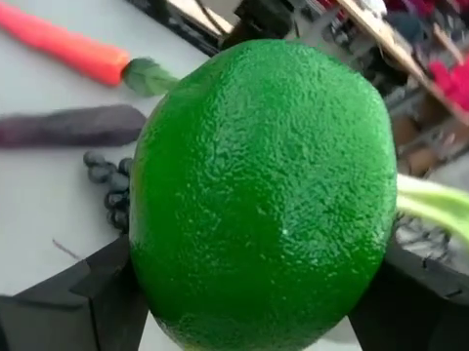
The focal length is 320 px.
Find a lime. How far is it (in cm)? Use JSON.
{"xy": [267, 185], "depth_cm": 6.3}
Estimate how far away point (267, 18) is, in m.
0.47
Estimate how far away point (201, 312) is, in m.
0.07
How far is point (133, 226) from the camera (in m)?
0.07
